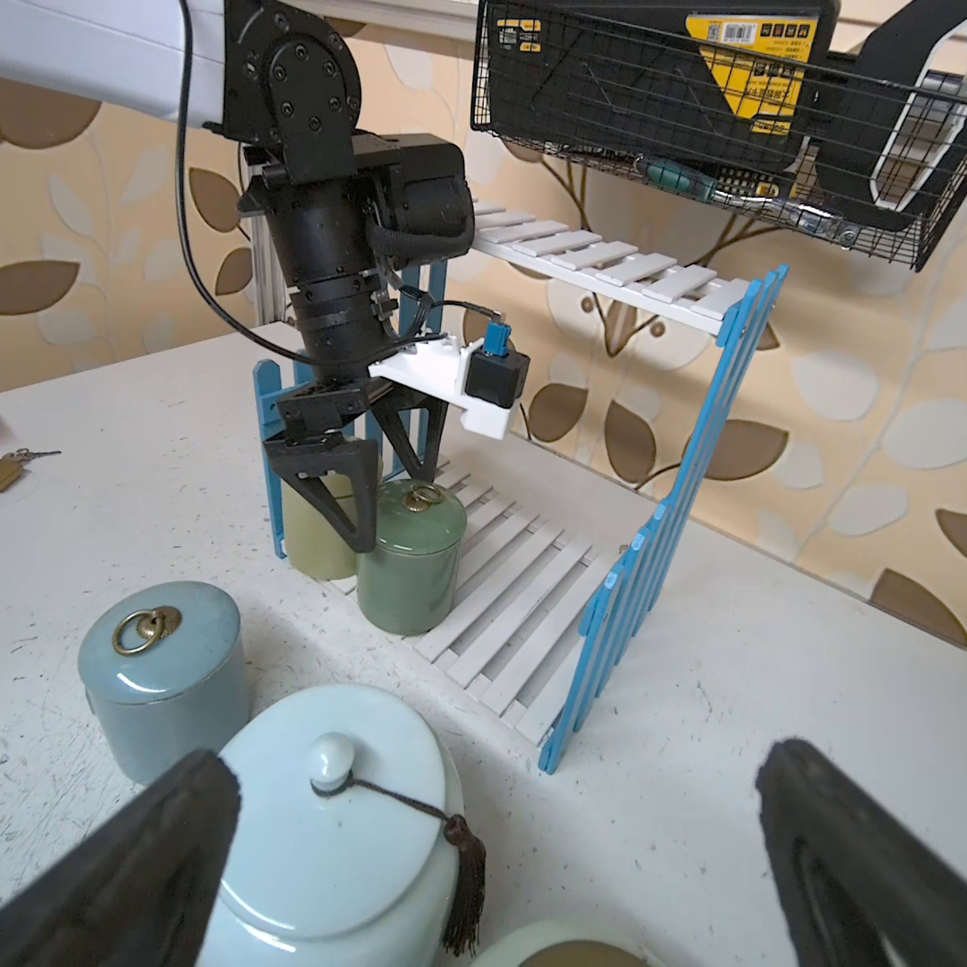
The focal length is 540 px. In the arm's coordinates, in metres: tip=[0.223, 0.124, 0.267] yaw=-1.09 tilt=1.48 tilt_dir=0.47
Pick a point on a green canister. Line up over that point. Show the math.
Green canister: pixel (408, 569)
Where the gripper would land: below the picture
Error right in the picture ≈ -0.035 m
Error up in the picture ≈ 0.242 m
Picture right, in the arm's axes = (cos(yaw), sin(yaw)) = (cos(-1.09), sin(-1.09)) = (0.462, -0.887)
Picture up, in the arm's axes = (-sin(yaw), cos(yaw)) = (0.887, 0.462)
Move = error right * picture right + error up * picture up = -0.035 * (0.462, -0.887) + 0.242 * (0.887, 0.462) = (0.198, 0.143) m
New position = tip + move = (0.223, 0.124) + (0.198, 0.143) = (0.421, 0.267) m
Distance to move = sqrt(0.198^2 + 0.143^2) = 0.244 m
Lined up before the move (within 0.02 m)? 0.244 >= 0.02, so no
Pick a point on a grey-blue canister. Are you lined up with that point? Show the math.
Grey-blue canister: pixel (162, 656)
Where the gripper would land: below the picture
Error right in the picture ≈ -0.159 m
Error up in the picture ≈ 0.149 m
Picture right, in the arm's axes = (cos(yaw), sin(yaw)) = (cos(-1.09), sin(-1.09)) = (0.462, -0.887)
Picture up, in the arm's axes = (-sin(yaw), cos(yaw)) = (0.887, 0.462)
Move = error right * picture right + error up * picture up = -0.159 * (0.462, -0.887) + 0.149 * (0.887, 0.462) = (0.059, 0.210) m
New position = tip + move = (0.223, 0.124) + (0.059, 0.210) = (0.282, 0.334) m
Distance to move = sqrt(0.059^2 + 0.210^2) = 0.218 m
Lined up (within 0.02 m)? 0.218 >= 0.02, so no
